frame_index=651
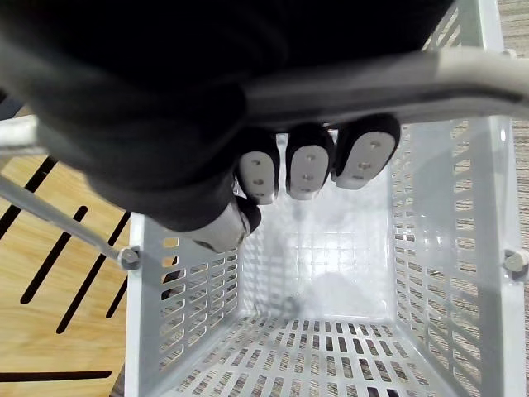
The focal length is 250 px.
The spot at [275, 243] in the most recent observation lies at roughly 37.1 cm from the camera.
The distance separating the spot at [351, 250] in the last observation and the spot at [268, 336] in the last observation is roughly 15.7 cm.
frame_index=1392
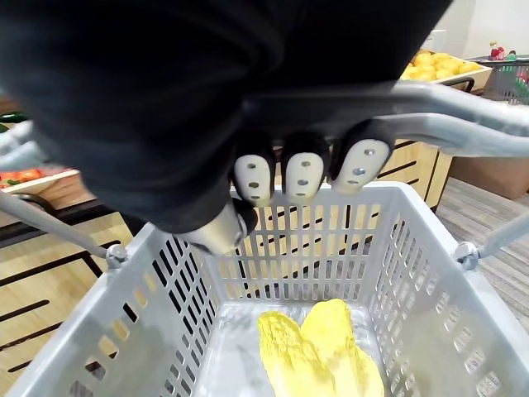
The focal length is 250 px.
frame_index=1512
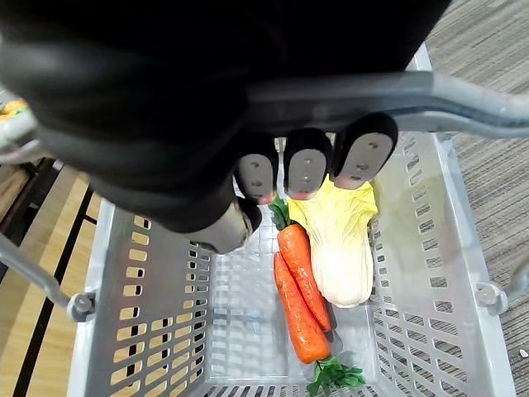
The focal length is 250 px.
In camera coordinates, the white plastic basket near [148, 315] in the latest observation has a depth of 22.0 cm.
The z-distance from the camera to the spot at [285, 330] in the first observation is 31.3 cm.
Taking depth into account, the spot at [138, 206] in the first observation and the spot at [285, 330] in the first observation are 29.7 cm apart.
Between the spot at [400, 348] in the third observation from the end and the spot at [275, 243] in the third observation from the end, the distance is 19.1 cm.
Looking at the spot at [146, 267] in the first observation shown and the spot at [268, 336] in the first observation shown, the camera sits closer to the spot at [146, 267] in the first observation shown.
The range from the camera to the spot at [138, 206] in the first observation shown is 6.9 cm.
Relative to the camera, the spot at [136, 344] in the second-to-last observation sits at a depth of 20.0 cm.
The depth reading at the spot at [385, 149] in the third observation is 7.9 cm.
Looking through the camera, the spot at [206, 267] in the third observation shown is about 33.4 cm away.
